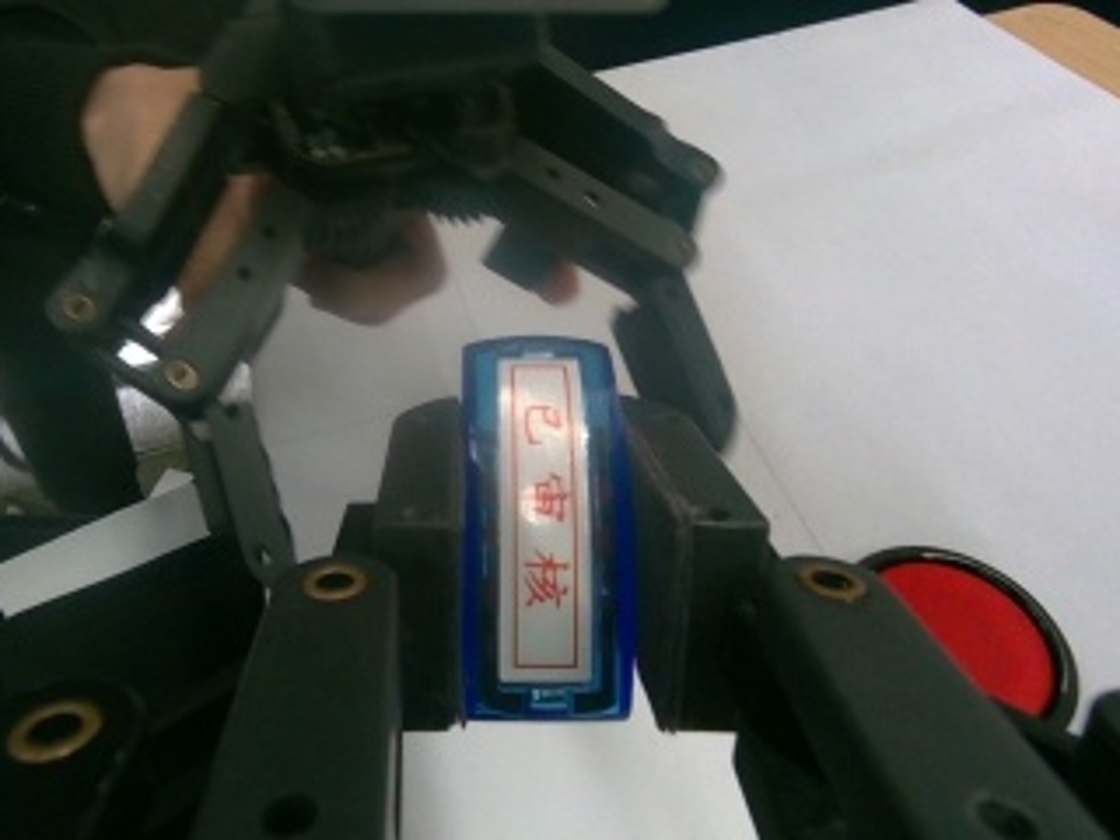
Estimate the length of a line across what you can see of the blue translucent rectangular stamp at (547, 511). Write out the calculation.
Real size ≈ 4.3 cm
Edge pixels: (547, 341), (547, 719)
Size in pixels = 719 - 341 = 378 px
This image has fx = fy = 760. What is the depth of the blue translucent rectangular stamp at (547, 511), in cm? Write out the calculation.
Distance from the camera = focal length * real size / size in pixels = 760 * 4.3 / 378 = 8.6 cm
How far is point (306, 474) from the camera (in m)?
0.320
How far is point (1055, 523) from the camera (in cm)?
27.1
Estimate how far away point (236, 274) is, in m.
0.149
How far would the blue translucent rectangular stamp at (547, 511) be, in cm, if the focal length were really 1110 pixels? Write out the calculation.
Distance from the camera = focal length * real size / size in pixels = 1110 * 4.3 / 378 = 12.6 cm
